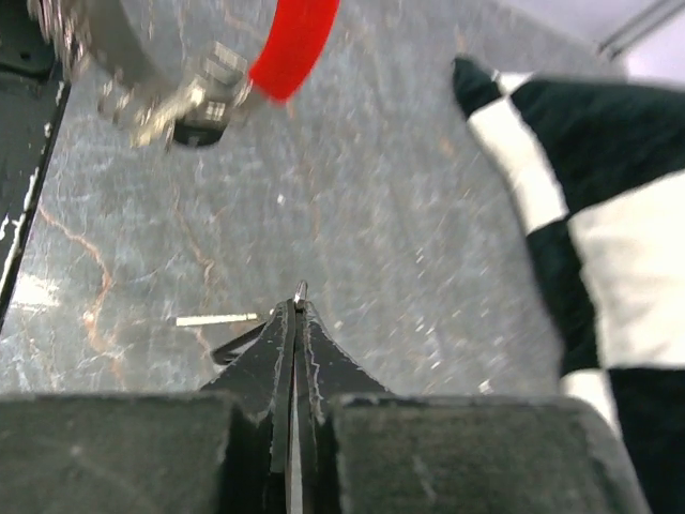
### How far away from the viewer does the point at (561, 211) sit?
0.452 m

### How far away from the viewer does the point at (248, 274) sit?
0.323 m

### How far away from the viewer does the point at (450, 78) sit?
0.516 m

### How far away from the viewer does the point at (550, 284) sit?
0.449 m

